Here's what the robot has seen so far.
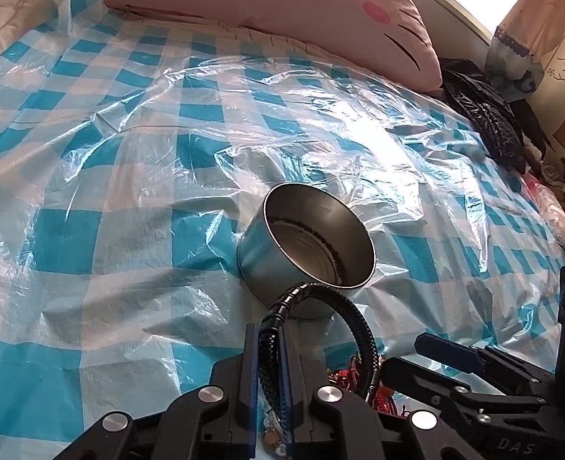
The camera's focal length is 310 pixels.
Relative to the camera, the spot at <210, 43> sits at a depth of 24 inches.
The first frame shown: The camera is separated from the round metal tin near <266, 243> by 8 inches.
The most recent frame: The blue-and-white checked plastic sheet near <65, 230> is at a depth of 7 inches.
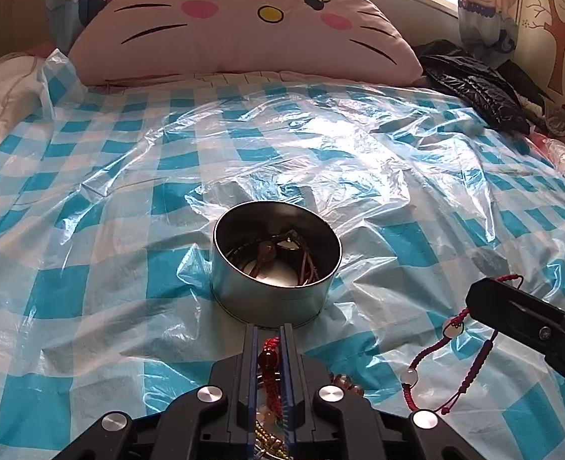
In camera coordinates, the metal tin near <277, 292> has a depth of 8 inches.
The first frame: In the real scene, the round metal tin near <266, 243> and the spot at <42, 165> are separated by 8 inches, point to point.
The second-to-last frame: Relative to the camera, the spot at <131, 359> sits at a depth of 6 inches.
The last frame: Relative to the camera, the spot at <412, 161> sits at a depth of 19 inches.
